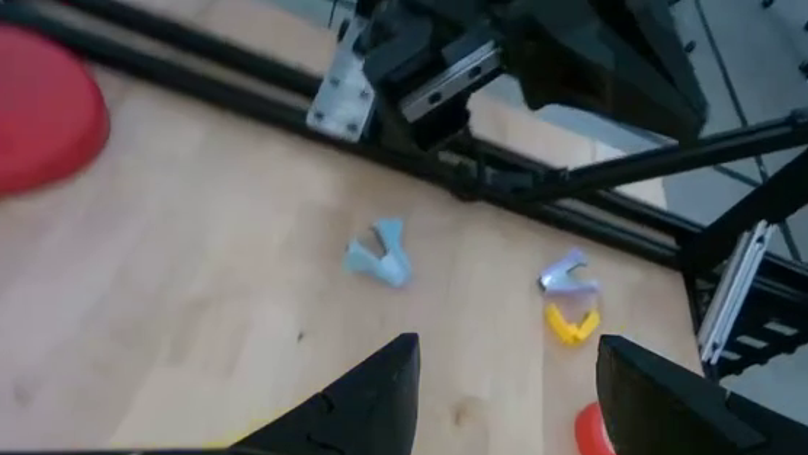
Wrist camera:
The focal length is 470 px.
**Is the direct distance between the pale blue staple remover at 380,255 and the gripper's fingertips at most 20 centimetres? True or false?**
false

**To bring the yellow-and-lilac remover at 574,329 to the pale blue staple remover at 380,255, should the robot move it toward the left or the right side of the image?**
left

**The gripper won't move. Which way, right or left in this image, does the red roll have to travel to get in line with it?**
left

**what vertical direction in the picture gets the gripper away from the red roll, down or up?**
up

